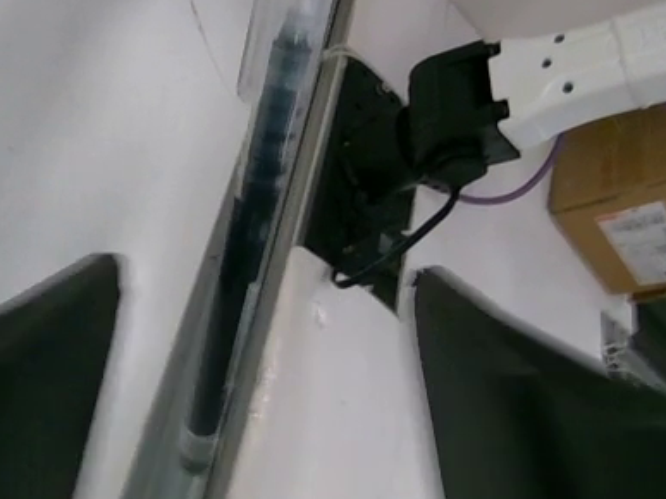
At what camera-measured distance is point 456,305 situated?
0.115 metres

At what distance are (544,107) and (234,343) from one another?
1.116 ft

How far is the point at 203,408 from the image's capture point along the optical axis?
5.91 inches

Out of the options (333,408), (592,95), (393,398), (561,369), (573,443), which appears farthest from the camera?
(393,398)

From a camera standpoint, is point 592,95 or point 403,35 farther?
point 403,35

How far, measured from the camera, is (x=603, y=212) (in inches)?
31.23

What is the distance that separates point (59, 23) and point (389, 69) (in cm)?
33.2

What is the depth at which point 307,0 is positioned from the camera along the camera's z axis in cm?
11.2

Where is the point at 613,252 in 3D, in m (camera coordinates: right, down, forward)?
(0.338, 0.002, 0.839)

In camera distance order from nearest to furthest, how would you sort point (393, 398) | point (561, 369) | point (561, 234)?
point (561, 369) < point (393, 398) < point (561, 234)

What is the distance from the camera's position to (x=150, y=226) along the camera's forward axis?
411 mm

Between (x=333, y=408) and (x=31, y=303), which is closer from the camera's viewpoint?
(x=31, y=303)

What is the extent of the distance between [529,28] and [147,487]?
0.640m

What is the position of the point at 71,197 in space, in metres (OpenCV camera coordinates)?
(-0.149, -0.030, 0.375)

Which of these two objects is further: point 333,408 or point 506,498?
point 333,408

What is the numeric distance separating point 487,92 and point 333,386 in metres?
0.231

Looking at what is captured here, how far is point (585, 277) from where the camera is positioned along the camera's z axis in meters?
0.873

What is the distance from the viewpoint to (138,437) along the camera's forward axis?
14.81 inches

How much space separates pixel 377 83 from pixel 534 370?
1.791 feet

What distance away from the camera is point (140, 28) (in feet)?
1.428

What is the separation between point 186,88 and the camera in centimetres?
45.5

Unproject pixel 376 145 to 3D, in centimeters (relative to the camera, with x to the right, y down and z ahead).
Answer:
(3.3, -8.1, 52.3)
